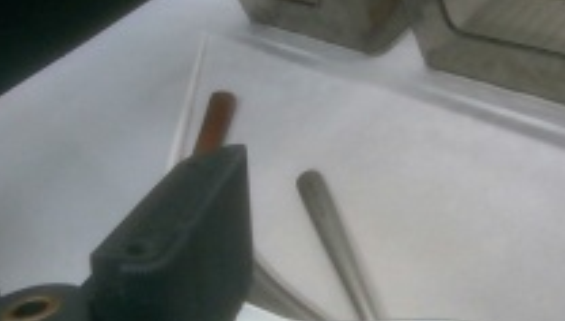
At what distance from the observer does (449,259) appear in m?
0.230

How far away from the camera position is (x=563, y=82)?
0.247 m

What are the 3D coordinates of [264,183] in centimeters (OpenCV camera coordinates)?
(-0.8, 1.2, 31.5)

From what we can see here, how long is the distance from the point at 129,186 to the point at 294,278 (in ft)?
0.482

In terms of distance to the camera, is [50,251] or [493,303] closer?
[493,303]

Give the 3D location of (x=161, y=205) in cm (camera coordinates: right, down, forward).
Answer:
(-1.6, 0.6, 8.6)

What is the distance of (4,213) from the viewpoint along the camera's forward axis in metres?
0.403

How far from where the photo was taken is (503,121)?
0.885ft

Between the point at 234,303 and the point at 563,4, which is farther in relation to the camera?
the point at 563,4

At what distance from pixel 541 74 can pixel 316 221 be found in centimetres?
12.4

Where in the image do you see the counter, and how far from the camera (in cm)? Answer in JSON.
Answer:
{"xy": [512, 199], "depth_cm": 23.6}

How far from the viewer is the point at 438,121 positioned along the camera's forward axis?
0.952 ft

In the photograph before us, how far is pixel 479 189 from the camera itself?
0.248 m

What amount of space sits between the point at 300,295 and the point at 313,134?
0.103 m

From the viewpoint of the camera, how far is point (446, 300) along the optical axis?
0.714 feet

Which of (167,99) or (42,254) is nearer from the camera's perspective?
(42,254)

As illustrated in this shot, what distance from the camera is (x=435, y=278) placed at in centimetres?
22.7

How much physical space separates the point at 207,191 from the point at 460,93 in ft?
0.774
